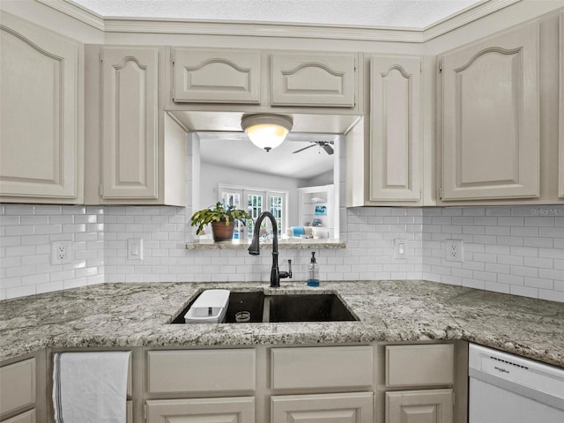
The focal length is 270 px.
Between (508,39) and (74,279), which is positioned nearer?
(508,39)

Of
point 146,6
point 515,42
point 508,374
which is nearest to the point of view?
point 508,374

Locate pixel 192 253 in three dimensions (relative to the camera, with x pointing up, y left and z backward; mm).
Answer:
(-255, 544, -1612)

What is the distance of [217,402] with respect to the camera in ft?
3.18

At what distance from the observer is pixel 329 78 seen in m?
1.31

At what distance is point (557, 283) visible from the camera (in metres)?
1.28

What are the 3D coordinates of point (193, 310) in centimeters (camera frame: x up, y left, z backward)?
(-44, 39, -117)

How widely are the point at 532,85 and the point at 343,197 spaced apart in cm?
99

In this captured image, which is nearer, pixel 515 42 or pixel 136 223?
pixel 515 42

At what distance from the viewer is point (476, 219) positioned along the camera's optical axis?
4.94 feet

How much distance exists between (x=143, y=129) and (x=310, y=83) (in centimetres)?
85

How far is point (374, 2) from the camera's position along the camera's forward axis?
130 cm

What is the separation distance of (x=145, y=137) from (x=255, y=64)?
0.64m

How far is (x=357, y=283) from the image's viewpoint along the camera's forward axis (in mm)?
1601

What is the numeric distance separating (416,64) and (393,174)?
568 millimetres

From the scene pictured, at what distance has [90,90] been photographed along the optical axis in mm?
1281

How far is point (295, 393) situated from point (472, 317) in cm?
78

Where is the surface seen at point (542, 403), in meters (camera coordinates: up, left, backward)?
(-0.60, -0.81, -0.83)

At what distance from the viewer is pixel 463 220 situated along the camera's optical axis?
1550 mm

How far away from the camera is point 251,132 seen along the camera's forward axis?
1.43m

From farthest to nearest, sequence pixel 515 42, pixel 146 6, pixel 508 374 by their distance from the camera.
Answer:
1. pixel 146 6
2. pixel 515 42
3. pixel 508 374

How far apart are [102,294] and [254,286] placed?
2.57 feet
